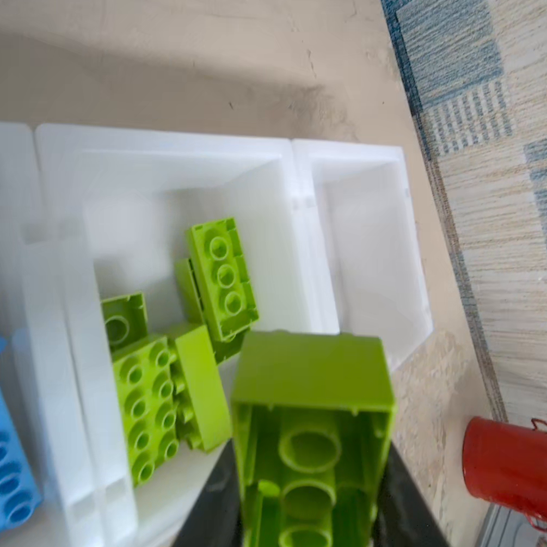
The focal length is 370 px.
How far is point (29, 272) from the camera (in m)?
0.121
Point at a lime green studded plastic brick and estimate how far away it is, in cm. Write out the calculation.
Location: (313, 399)
Endpoints: (236, 455), (386, 455)
Apparent size = 386 - 236 = 150 px
Actual size ~ 3.1 cm
Distance from the camera = focal length * actual size / apparent size = 370 * 3.1 / 150 = 7.6 cm
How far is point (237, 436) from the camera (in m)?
0.074
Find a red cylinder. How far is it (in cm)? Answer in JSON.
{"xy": [516, 461], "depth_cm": 42.3}
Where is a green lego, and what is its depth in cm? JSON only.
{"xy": [219, 263], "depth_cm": 22.2}
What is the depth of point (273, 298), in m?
0.222
